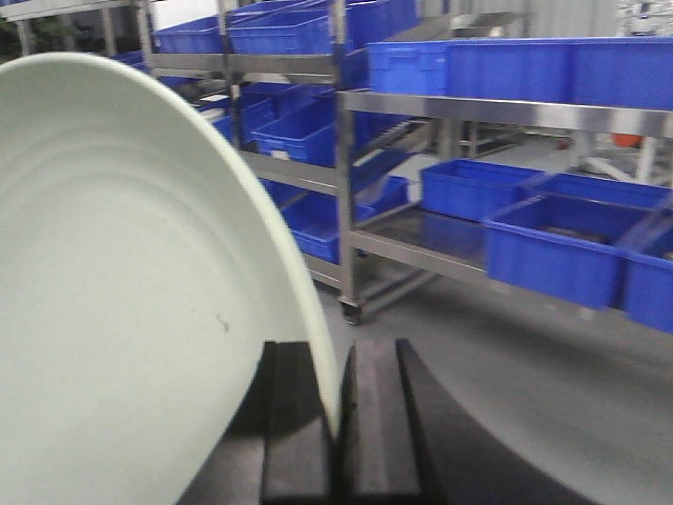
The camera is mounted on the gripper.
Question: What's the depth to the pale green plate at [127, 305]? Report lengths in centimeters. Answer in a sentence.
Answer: The z-distance from the camera to the pale green plate at [127, 305] is 16.8 centimeters.

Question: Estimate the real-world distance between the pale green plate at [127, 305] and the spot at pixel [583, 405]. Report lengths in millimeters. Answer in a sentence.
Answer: The distance of the pale green plate at [127, 305] from the spot at pixel [583, 405] is about 1663 millimeters.

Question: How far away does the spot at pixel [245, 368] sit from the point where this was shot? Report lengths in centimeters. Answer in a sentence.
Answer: The camera sees the spot at pixel [245, 368] at a depth of 14.8 centimeters.

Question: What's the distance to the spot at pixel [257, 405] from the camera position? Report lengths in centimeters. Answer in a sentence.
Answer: Relative to the camera, the spot at pixel [257, 405] sits at a depth of 9.5 centimeters.

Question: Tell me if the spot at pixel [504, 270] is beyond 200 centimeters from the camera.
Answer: no

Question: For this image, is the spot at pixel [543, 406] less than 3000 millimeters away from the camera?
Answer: yes

